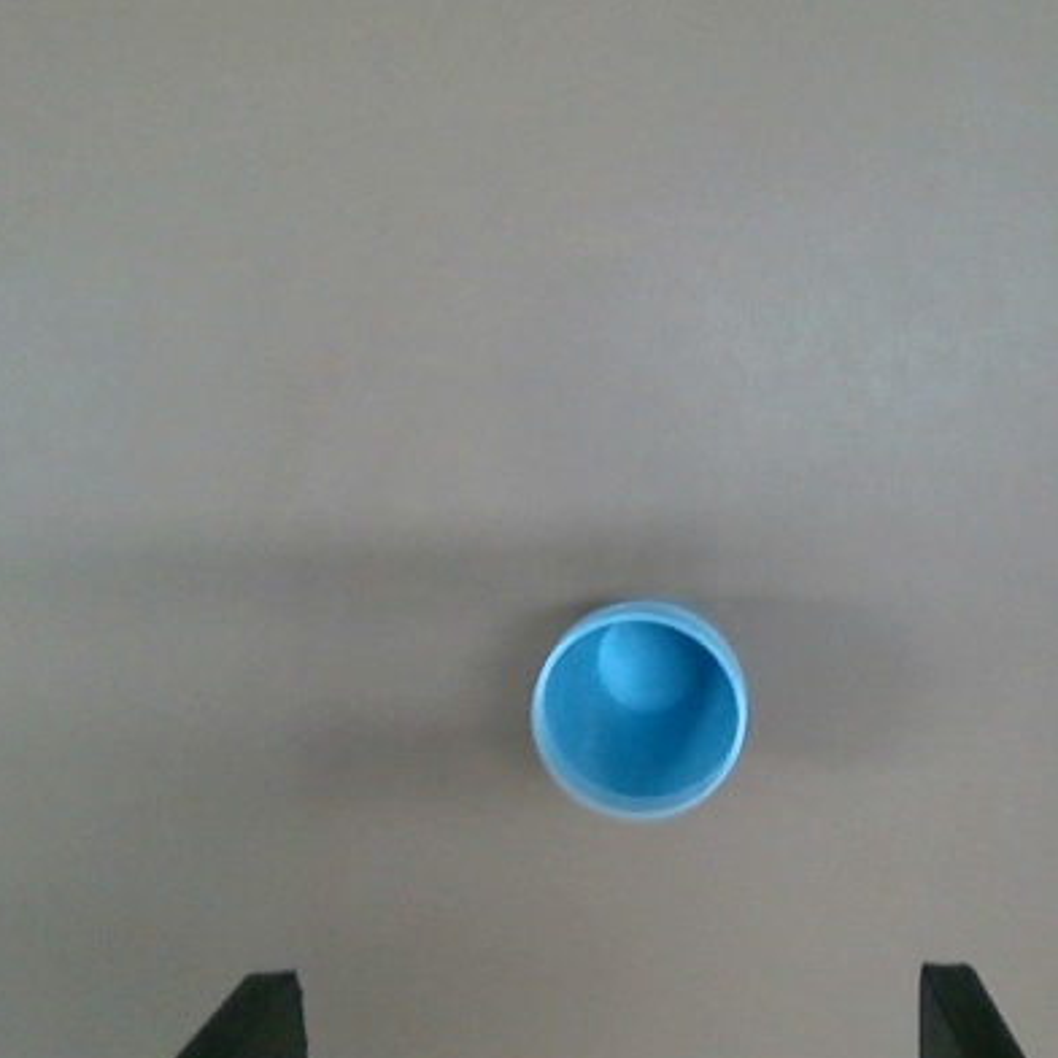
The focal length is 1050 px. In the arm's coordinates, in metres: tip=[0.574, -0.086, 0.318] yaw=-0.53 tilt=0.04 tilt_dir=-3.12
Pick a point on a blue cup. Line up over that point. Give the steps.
Blue cup: pixel (641, 684)
Going straight down, the gripper lands at: (671, 646)
Error right in the image ≈ -0.013 m
Error up in the image ≈ -0.017 m
Image right, in the arm's axes = (cos(yaw), sin(yaw)) = (cos(-0.53), sin(-0.53)) = (0.863, -0.506)
Image up, in the arm's axes = (-sin(yaw), cos(yaw)) = (0.506, 0.863)
Move = error right × image right + error up × image up = -0.013 × (0.863, -0.506) + (-0.017) × (0.506, 0.863) = (-0.020, -0.008) m
Goal = tip + move = (0.574, -0.086) + (-0.020, -0.008) = (0.554, -0.094) m
Length of the move = √((-0.020)² + (-0.008)²) = 0.022 m
Lined up before the move (within 0.02 m)? 0.022 ≥ 0.02, so no
